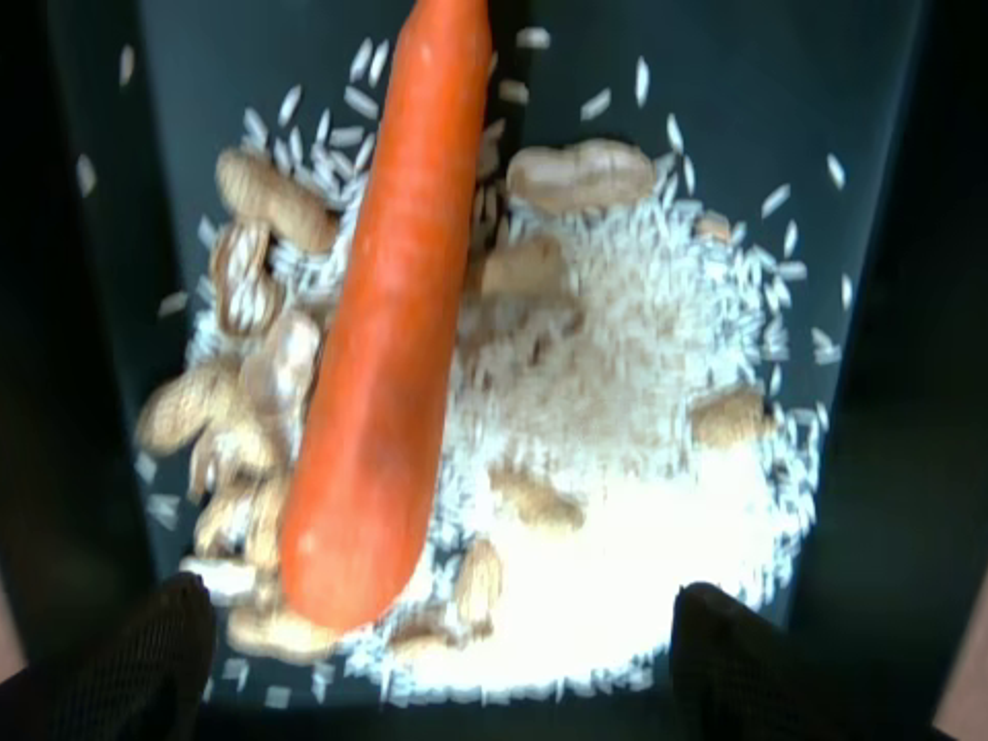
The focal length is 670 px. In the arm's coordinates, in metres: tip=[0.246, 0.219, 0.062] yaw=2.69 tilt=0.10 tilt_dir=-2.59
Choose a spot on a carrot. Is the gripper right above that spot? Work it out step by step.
Carrot: pixel (371, 445)
Where the gripper would land: (428, 471)
Offset right in the picture ≈ -0.011 m
Offset up in the picture ≈ 0.007 m
Picture right, in the arm's axes = (cos(yaw), sin(yaw)) = (cos(2.69), sin(2.69)) = (-0.900, 0.436)
Picture up, in the arm's axes = (-sin(yaw), cos(yaw)) = (-0.436, -0.900)
Move = offset right × picture right + offset up × picture up = -0.011 × (-0.900, 0.436) + 0.007 × (-0.436, -0.900) = (0.007, -0.011) m
Goal = tip + move = (0.246, 0.219) + (0.007, -0.011) = (0.253, 0.208) m
Distance to move = √(0.007² + (-0.011)²) = 0.013 m
Lined up (within 0.02 m)? 0.013 < 0.02, so yes
